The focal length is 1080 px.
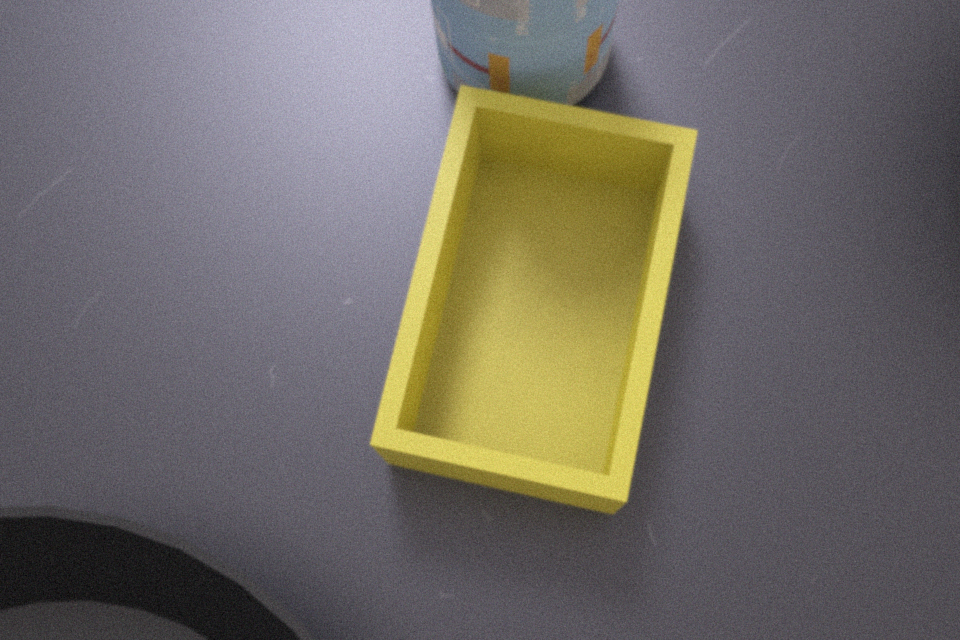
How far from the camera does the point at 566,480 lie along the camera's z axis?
0.313 meters

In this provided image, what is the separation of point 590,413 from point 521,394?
2.4cm

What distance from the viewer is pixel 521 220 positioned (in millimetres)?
378

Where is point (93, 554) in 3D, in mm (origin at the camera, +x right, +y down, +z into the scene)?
(-117, 71, 327)

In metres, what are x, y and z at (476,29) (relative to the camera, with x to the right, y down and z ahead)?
(-0.001, -0.089, 0.332)

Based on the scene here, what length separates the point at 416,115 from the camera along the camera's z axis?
0.393m

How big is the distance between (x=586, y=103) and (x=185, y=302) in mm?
160

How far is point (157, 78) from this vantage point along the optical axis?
0.400 m

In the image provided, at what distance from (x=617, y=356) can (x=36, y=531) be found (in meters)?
0.190

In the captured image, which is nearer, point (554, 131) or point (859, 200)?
point (554, 131)

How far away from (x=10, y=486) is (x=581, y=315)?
20.1 centimetres

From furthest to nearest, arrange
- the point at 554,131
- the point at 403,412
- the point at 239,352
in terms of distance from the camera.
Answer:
1. the point at 239,352
2. the point at 554,131
3. the point at 403,412

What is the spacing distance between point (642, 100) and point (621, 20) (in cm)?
3.3

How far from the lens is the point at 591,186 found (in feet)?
1.247

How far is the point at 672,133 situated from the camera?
13.37 inches

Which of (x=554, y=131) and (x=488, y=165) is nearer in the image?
(x=554, y=131)

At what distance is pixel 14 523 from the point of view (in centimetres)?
31.8

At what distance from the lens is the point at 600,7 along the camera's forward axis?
33.1cm

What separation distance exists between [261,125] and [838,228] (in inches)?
8.22

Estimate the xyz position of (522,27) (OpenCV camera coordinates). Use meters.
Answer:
(0.013, -0.088, 0.323)

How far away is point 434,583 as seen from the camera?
1.149 ft

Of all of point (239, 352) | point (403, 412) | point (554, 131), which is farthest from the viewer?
point (239, 352)
